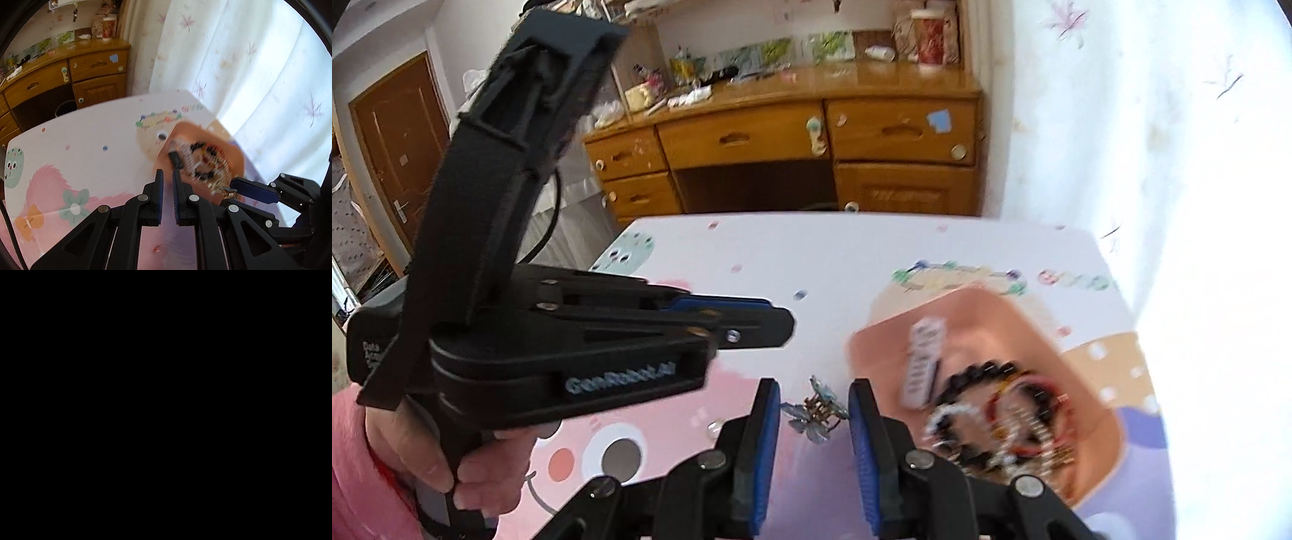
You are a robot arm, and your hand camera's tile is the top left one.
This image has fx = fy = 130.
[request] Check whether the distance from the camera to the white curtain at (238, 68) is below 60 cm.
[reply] Yes
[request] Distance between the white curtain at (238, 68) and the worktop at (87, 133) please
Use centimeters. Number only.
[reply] 41.6
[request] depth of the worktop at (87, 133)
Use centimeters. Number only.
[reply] 24.9
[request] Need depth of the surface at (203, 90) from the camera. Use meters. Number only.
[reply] 0.401
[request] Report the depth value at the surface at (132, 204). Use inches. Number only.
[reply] 2.7
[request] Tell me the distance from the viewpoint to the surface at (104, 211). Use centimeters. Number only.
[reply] 6.0
